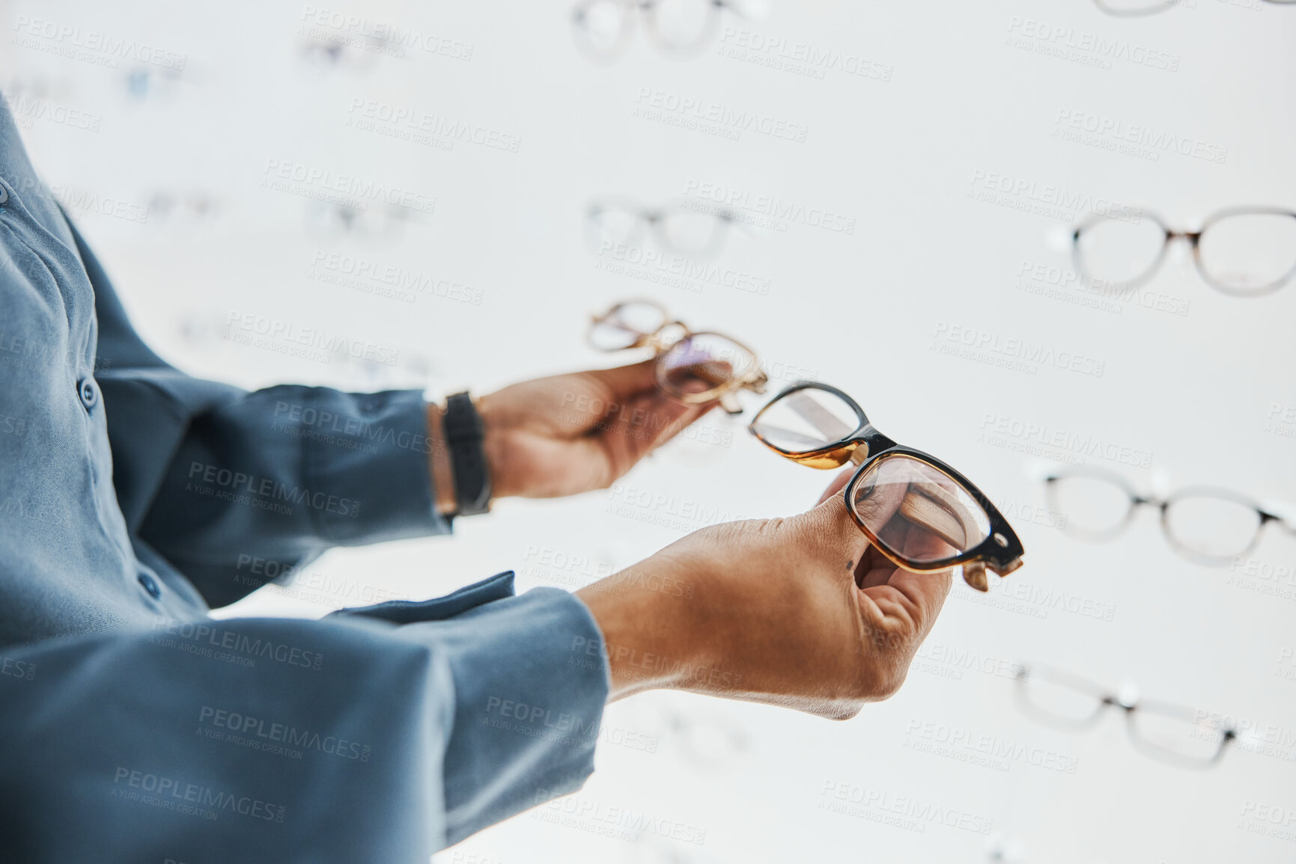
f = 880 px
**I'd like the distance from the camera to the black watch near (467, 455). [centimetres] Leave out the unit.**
47.3

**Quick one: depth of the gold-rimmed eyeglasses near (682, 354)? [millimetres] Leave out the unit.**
532

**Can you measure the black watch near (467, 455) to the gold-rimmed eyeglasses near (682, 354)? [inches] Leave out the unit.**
5.7

